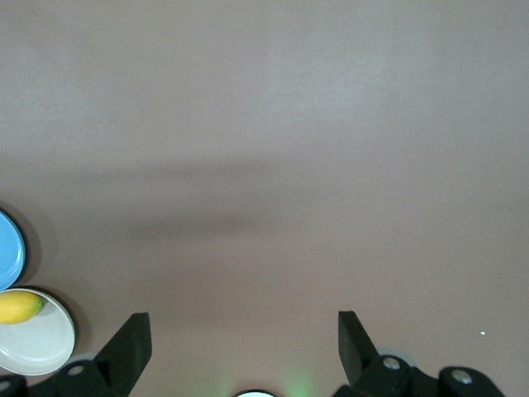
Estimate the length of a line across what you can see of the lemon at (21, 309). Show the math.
Physical size ~ 5.8 cm
Edges: (21, 290), (21, 322)
Size in pixels = 322 - 290 = 32 px
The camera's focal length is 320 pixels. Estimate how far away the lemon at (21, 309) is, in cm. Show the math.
Distance = focal length * physical size / size in pixels = 320 * 5.8 / 32 = 58.0 cm
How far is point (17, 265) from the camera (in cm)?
62.5
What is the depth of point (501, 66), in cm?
52.9
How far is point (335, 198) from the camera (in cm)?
59.1
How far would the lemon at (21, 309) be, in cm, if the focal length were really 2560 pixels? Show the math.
Distance = focal length * physical size / size in pixels = 2560 * 5.8 / 32 = 464.0 cm
